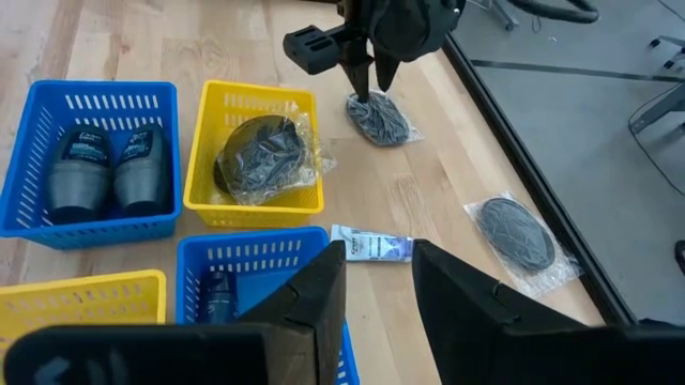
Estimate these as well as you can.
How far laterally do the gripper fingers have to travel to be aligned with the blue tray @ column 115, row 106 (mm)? Maybe 230 millimeters left.
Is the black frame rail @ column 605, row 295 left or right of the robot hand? Going by the photo, right.
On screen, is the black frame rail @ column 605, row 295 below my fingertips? Yes.
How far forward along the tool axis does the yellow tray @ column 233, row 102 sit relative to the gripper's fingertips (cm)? 28.1 centimeters more.
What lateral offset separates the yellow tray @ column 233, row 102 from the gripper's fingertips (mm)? That's 127 millimeters left.
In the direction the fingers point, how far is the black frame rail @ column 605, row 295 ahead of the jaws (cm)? Roughly 21.6 centimeters ahead of the tips.
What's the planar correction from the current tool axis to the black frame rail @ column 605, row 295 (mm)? Shift 274 millimeters right and 179 millimeters down.
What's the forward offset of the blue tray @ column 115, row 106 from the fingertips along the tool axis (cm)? 24.2 centimeters from the fingertips.
